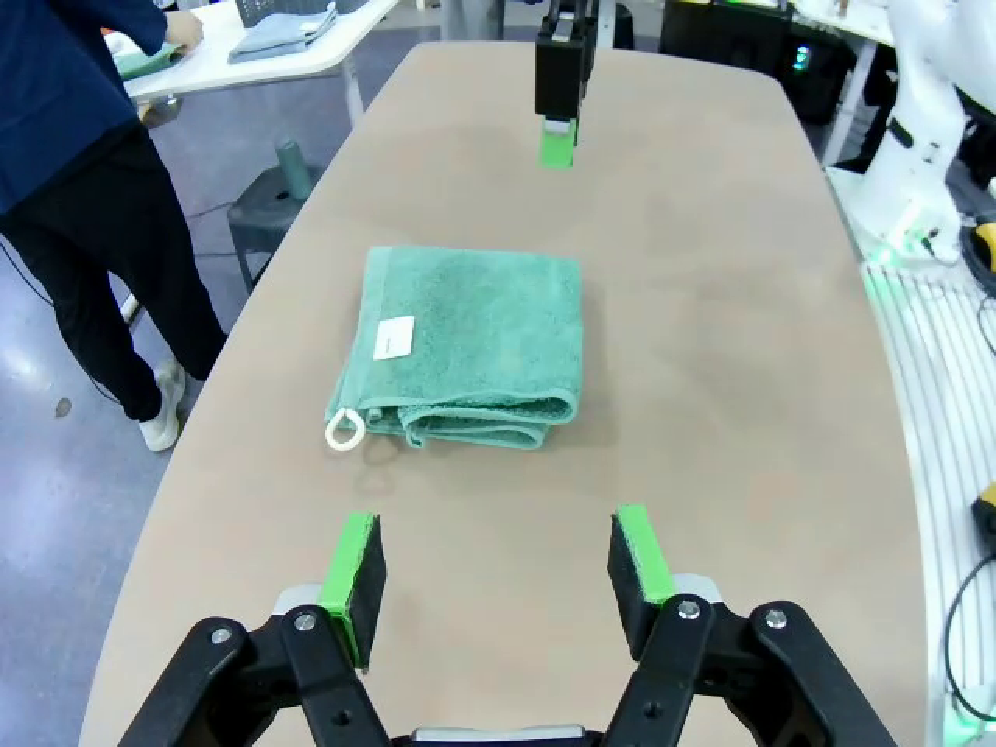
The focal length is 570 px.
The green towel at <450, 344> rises 4.2cm from the work surface.
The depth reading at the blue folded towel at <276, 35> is 90.6cm.
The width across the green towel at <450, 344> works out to 17.3cm.
